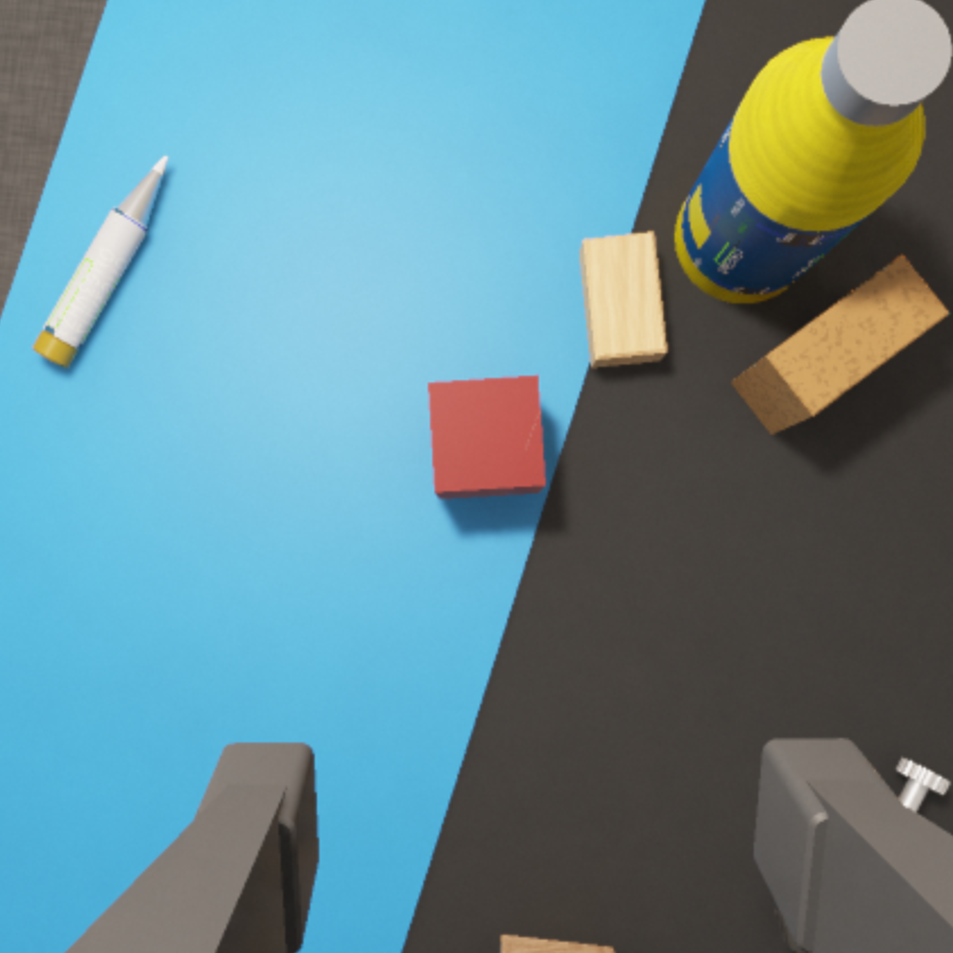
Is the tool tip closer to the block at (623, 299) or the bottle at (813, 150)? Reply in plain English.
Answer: The bottle is nearest.
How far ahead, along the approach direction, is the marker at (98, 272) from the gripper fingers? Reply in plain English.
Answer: 0.326 metres ahead.
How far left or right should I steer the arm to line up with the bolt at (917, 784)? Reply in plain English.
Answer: Maybe 0.177 metres to the right.
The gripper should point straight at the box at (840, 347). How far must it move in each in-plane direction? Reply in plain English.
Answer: Correction is 0.134 metres to the right and 0.021 metres up.
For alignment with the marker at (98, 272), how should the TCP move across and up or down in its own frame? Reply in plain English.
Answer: Needs 0.152 metres to the left and 0.045 metres up to point at the marker at (98, 272).
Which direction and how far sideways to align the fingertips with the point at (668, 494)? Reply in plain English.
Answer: 0.084 metres to the right.
